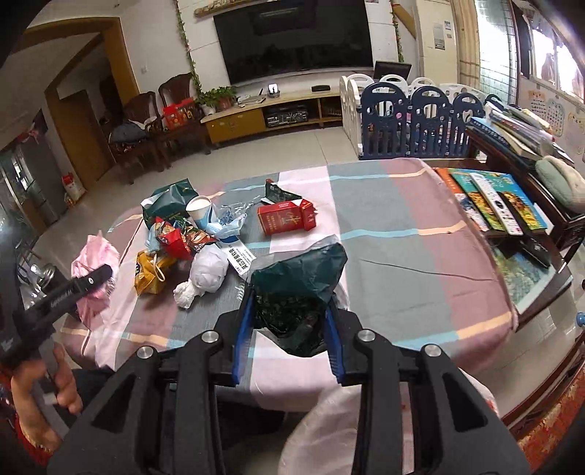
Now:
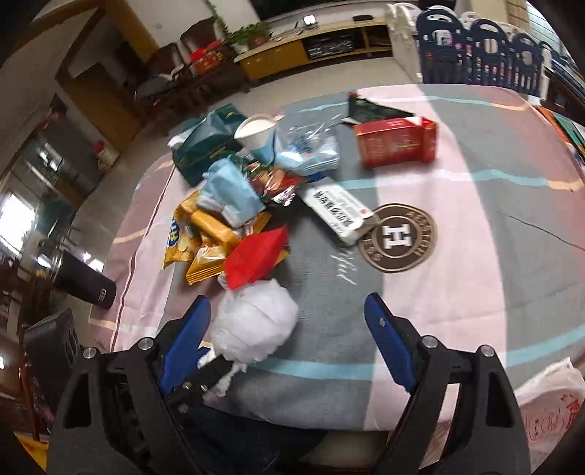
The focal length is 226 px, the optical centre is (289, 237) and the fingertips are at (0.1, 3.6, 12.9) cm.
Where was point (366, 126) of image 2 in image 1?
[263, 208]
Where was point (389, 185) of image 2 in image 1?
[277, 246]
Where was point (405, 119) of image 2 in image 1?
[292, 201]
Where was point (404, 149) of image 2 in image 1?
[290, 221]
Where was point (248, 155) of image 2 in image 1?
[192, 223]
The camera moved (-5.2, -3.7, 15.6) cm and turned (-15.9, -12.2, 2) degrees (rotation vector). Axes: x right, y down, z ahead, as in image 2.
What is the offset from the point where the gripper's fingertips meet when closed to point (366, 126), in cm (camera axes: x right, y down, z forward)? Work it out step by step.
Match in image 1: (263, 208)
Lens distortion: too large to triangulate
Depth ≈ 22.3 cm
Right of the camera ≈ 8.6 cm
Down from the camera ≈ -12.5 cm
Offset = (right, down, depth) - fingertips = (8.6, -12.5, 22.3) - (0.1, 3.6, 12.9) = (8.5, -16.1, 9.4) cm
Between the fingers? no
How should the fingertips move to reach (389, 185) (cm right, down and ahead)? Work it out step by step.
Match in image 1: (277, 246)
Lens distortion: too large to triangulate
Depth ≈ 23.9 cm
Right of the camera ≈ 11.6 cm
Down from the camera ≈ -6.0 cm
Offset = (right, down, depth) - fingertips = (11.6, -6.0, 23.9) - (0.1, 3.6, 12.9) = (11.5, -9.6, 11.0) cm
Between the fingers? no
